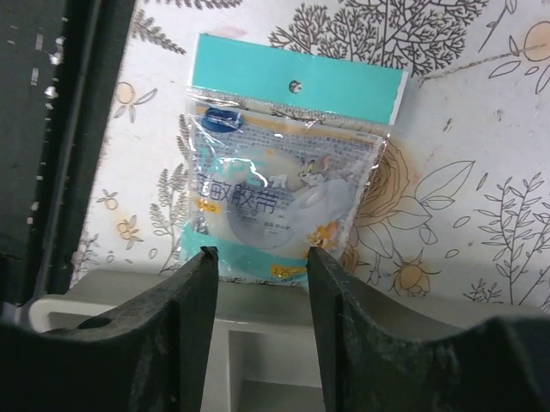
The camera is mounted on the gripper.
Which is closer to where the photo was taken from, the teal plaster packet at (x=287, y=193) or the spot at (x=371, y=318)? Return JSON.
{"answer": "spot at (x=371, y=318)"}
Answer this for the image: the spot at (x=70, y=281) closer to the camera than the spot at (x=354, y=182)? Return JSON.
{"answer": false}
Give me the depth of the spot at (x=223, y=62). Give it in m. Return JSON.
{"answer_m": 0.142}
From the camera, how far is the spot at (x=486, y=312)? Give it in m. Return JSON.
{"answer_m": 0.169}
